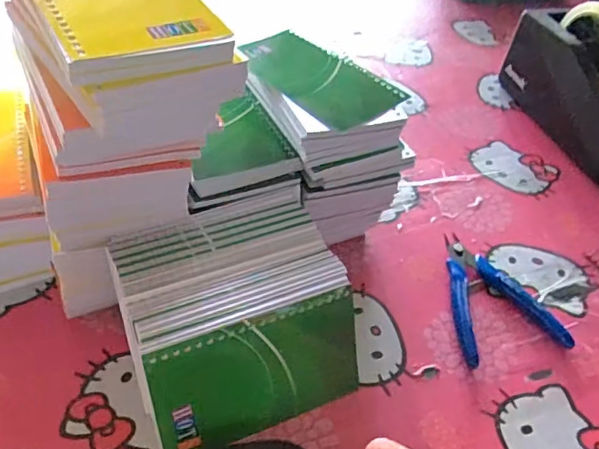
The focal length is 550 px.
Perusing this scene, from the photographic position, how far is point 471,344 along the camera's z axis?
389 millimetres

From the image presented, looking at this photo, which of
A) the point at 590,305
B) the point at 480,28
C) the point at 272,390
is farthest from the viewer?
the point at 480,28

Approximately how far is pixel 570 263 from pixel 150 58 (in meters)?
0.39

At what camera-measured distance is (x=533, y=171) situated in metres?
0.56

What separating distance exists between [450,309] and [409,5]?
1.828 ft

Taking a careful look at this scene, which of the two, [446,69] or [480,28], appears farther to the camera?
[480,28]

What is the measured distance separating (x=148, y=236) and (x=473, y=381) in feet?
0.79

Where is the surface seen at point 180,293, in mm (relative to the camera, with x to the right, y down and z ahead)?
(-69, 40, 320)

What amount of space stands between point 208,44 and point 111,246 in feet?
0.46

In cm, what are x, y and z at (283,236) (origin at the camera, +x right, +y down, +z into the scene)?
(-1.1, 0.8, 36.4)

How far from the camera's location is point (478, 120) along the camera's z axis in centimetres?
62.2

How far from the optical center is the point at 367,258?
0.45 m

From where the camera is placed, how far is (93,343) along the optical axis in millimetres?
370

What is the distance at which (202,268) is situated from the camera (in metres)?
0.34

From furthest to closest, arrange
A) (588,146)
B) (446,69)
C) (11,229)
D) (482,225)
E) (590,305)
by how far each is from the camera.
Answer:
(446,69) > (588,146) > (482,225) > (590,305) > (11,229)

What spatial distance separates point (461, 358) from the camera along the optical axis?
1.287 feet

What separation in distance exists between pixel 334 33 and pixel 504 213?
355 millimetres

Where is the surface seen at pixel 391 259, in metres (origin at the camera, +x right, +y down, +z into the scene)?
(0.076, 0.028, 0.456)

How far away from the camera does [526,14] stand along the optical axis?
24.22 inches

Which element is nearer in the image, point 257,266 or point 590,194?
point 257,266

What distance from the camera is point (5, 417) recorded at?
329 millimetres

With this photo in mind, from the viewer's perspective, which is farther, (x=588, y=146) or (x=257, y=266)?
(x=588, y=146)

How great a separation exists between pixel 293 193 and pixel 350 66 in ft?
0.39
